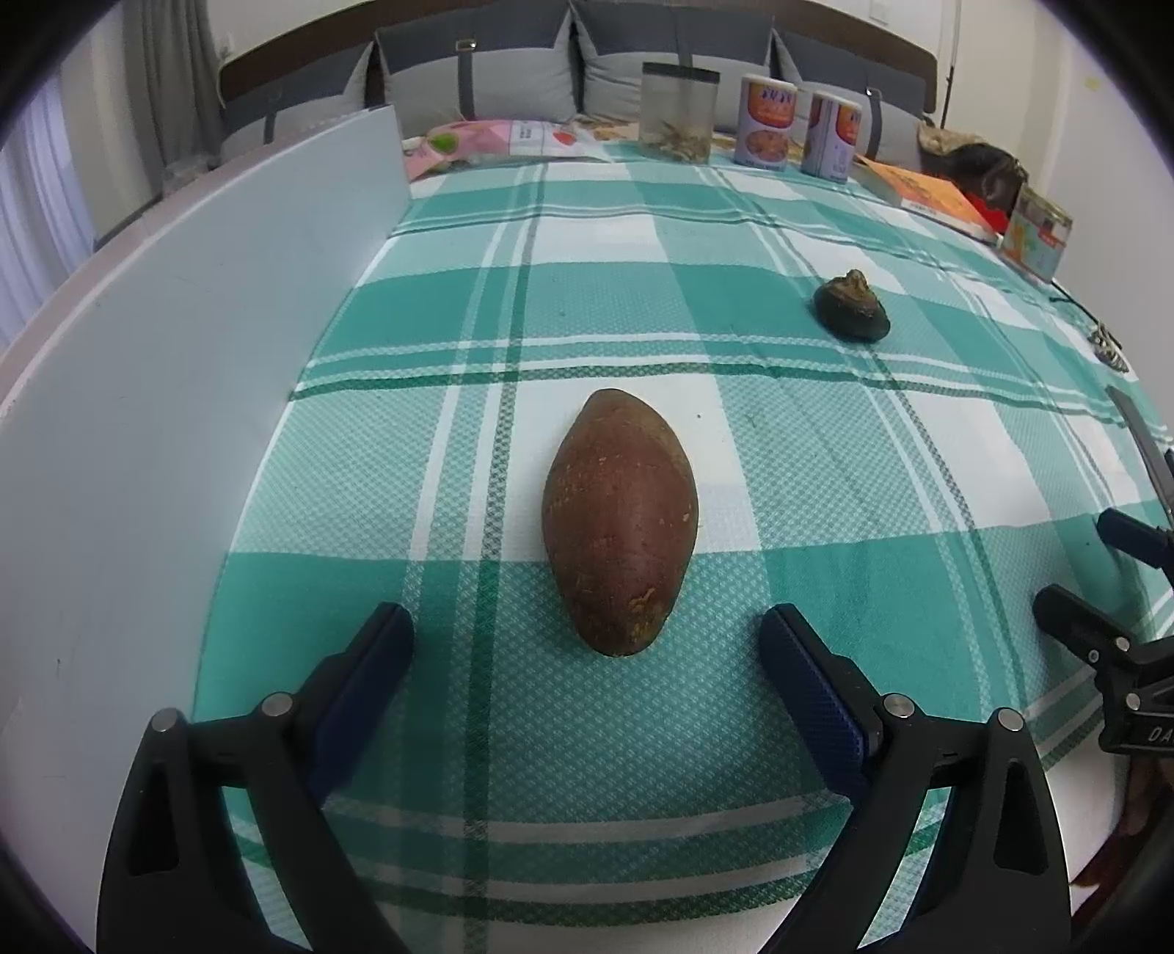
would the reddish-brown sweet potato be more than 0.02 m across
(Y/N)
Y

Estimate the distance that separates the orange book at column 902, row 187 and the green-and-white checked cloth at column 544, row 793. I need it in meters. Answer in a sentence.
As the crow flies, the orange book at column 902, row 187 to the green-and-white checked cloth at column 544, row 793 is 0.688 m.

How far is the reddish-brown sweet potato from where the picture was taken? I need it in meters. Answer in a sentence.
From the lens, the reddish-brown sweet potato is about 0.101 m away.

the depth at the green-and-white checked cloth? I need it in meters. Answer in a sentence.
The green-and-white checked cloth has a depth from the camera of 0.088 m.

